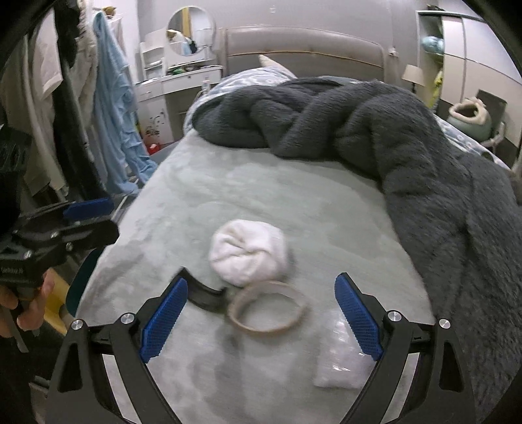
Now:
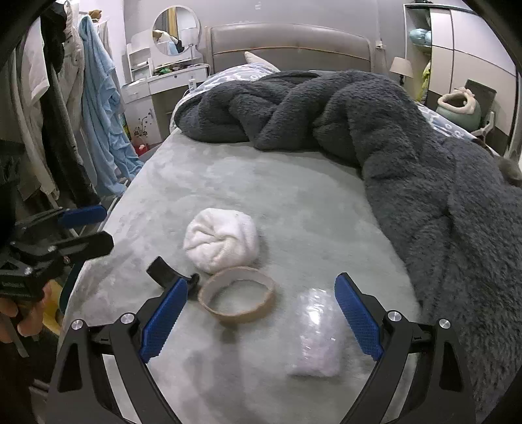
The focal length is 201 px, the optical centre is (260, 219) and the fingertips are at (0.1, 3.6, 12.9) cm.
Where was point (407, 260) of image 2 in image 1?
[425, 276]
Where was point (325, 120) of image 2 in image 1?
[348, 132]
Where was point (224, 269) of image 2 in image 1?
[254, 283]
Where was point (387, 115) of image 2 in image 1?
[411, 131]
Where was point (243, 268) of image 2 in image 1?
[273, 283]
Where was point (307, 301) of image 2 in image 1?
[337, 316]
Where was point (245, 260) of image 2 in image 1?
[276, 275]
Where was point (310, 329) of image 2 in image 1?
[340, 343]
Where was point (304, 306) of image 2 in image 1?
[334, 321]
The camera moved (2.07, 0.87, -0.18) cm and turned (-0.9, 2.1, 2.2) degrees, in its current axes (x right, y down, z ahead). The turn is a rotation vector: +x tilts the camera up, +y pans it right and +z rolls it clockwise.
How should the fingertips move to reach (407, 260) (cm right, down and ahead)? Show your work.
In image 1: (425, 276)
Lens distortion: too large to triangulate
Depth ≈ 15.3 cm
Right of the camera ≈ 14.2 cm
Down from the camera ≈ 4.0 cm
From the fingertips = (right, down, depth) - fingertips = (14.2, 4.0, 15.3) - (0.1, 3.6, 12.9) = (14.1, 0.4, 2.4) cm
Between the fingers? no
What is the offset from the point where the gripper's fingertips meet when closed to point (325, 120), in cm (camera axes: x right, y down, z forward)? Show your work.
In image 1: (348, 132)
Lens distortion: too large to triangulate
Depth ≈ 26.8 cm
Right of the camera ≈ 9.9 cm
Down from the camera ≈ -15.1 cm
From the fingertips = (right, down, depth) - fingertips = (9.9, -15.1, 26.8) - (0.1, 3.6, 12.9) = (9.8, -18.7, 13.9) cm
Between the fingers? no
